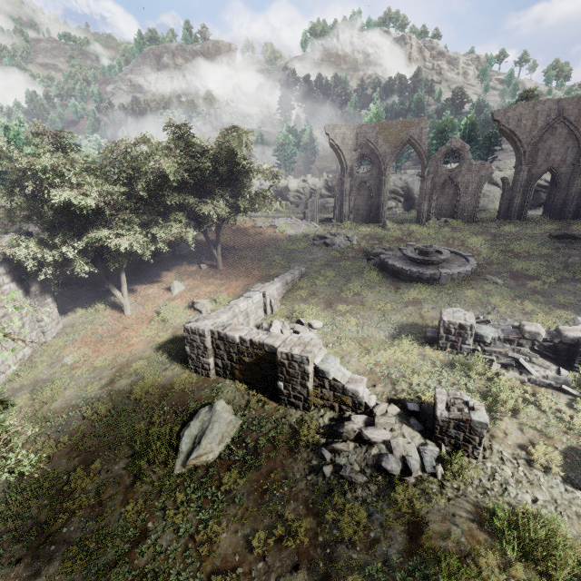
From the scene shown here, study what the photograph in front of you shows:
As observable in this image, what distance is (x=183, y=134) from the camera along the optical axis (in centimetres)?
1950

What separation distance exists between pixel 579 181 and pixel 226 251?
3088 centimetres

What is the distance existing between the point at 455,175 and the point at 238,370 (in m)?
27.8

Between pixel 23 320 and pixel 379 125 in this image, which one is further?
pixel 379 125

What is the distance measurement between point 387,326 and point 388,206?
106 feet

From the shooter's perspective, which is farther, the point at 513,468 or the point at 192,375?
the point at 192,375

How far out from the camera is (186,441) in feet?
32.6

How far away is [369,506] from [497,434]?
506 centimetres

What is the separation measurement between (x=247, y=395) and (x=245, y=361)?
1.41 metres

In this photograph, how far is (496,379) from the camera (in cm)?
1122

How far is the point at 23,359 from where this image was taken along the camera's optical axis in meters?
14.8

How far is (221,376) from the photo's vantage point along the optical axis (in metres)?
12.9

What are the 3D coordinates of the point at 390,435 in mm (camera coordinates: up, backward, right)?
(-4517, -9062, 3129)

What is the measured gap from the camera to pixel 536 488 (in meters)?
7.89

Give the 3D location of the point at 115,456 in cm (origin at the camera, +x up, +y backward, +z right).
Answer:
(-565, -991, -596)

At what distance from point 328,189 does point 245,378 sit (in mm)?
41178

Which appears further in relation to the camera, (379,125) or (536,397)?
(379,125)

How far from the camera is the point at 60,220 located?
48.3 ft

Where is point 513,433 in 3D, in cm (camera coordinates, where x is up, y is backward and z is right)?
(-461, -937, 719)

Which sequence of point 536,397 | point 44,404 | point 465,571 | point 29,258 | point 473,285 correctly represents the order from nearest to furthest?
point 465,571
point 536,397
point 44,404
point 29,258
point 473,285

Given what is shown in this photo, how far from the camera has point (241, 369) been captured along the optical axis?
39.9ft

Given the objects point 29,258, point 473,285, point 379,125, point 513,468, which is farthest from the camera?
point 379,125

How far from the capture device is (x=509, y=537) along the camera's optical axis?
661cm
